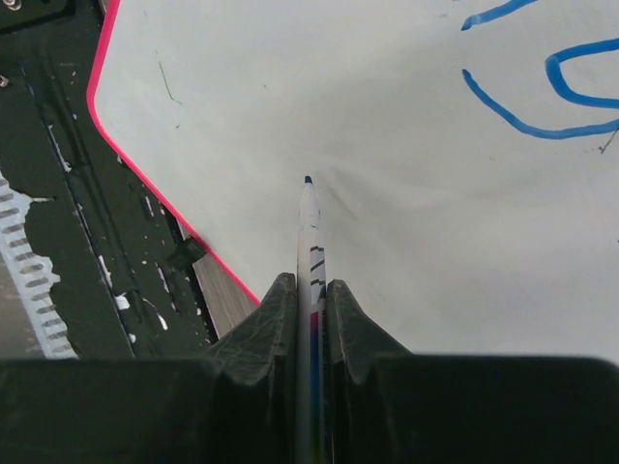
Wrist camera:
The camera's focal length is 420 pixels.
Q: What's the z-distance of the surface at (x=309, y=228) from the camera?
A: Looks like 16 centimetres.
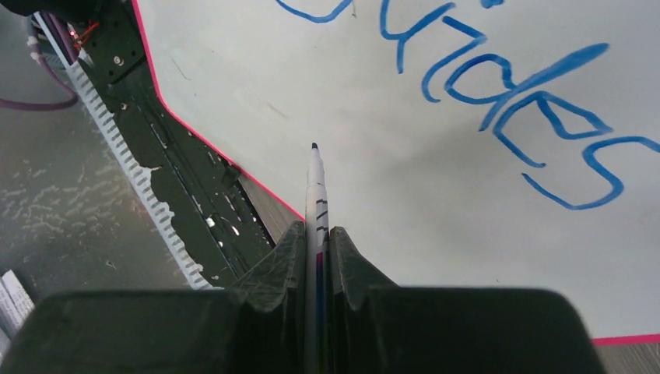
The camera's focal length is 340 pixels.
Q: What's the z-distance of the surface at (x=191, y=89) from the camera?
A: Looks like 31 centimetres.
